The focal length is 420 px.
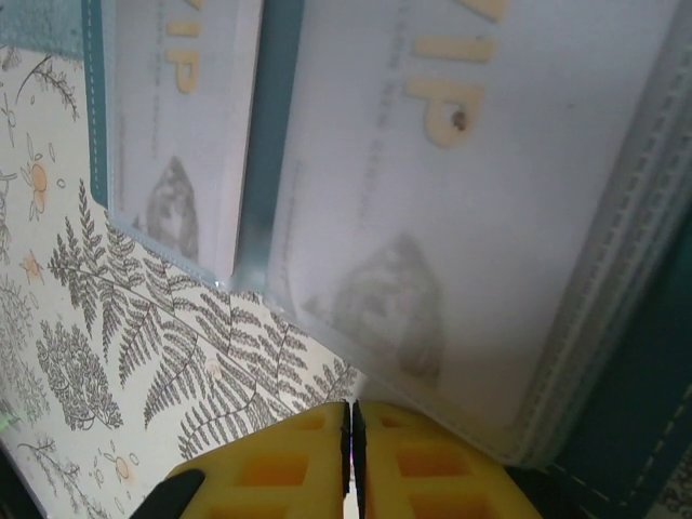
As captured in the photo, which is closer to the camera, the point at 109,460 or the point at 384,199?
the point at 384,199

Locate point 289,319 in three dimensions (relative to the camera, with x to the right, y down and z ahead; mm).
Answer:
(-12, 12, 86)

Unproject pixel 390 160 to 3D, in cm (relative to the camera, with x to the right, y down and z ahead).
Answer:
(0.6, -1.5, 6.6)

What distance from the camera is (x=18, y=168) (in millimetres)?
179

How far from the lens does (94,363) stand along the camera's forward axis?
0.549 feet

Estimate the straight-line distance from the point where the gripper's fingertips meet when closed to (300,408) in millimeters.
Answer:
18

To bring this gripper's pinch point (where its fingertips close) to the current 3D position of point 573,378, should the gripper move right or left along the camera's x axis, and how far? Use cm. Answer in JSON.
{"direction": "right", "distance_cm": 3.0}

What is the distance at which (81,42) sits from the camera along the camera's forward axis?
5.23 inches

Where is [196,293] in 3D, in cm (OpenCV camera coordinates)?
(-4.4, 1.0, 12.0)

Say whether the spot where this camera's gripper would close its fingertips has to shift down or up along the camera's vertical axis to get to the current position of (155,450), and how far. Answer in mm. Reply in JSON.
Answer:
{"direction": "down", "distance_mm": 34}

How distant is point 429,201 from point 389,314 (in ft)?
0.066

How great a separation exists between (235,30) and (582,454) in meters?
0.095

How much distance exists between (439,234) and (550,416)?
31 millimetres

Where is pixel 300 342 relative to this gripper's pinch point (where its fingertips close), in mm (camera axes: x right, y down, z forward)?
(-13, -16, 7)

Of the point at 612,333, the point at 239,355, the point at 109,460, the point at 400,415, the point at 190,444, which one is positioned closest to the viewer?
the point at 612,333

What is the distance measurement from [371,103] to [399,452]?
56 millimetres

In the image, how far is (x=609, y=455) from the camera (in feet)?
0.211

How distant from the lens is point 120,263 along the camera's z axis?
0.467ft

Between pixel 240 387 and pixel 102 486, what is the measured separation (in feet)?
0.405

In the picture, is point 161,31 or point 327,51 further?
point 161,31

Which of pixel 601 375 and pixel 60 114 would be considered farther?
pixel 60 114

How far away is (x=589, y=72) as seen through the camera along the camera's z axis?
49mm

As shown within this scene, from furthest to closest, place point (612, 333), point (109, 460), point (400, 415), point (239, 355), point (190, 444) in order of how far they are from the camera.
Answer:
point (109, 460) → point (190, 444) → point (239, 355) → point (400, 415) → point (612, 333)

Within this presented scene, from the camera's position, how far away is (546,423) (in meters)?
0.061

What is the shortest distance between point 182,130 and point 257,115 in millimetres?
23

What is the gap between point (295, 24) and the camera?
0.072 metres

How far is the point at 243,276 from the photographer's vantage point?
94 mm
